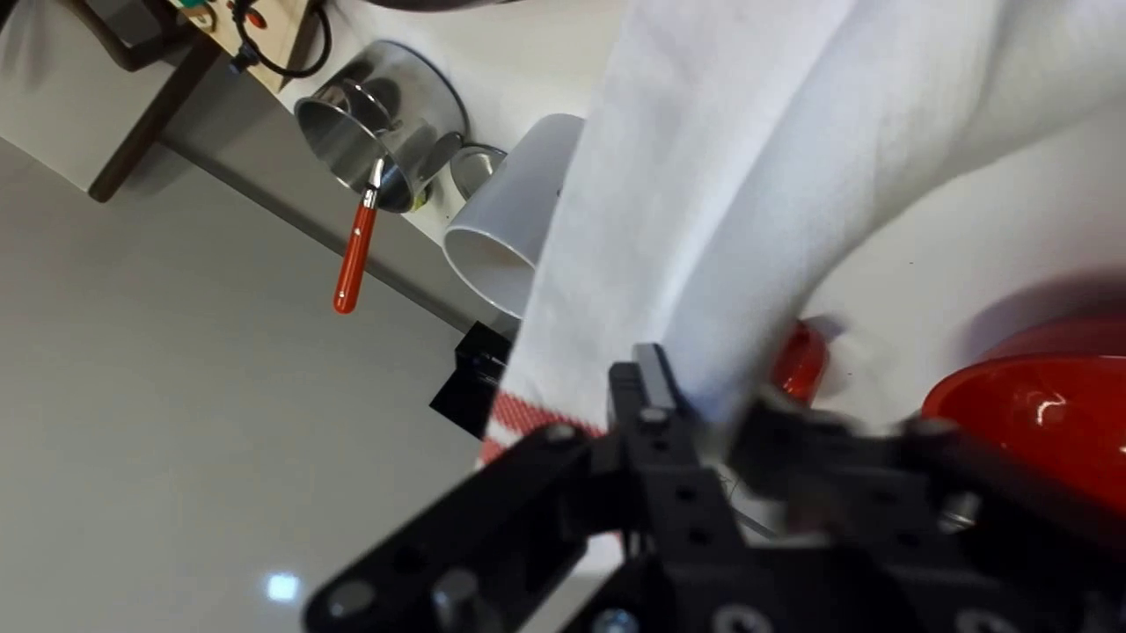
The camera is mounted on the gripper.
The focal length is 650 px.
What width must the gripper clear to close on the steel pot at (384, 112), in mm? 101 mm
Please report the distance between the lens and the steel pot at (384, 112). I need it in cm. 40.4 cm
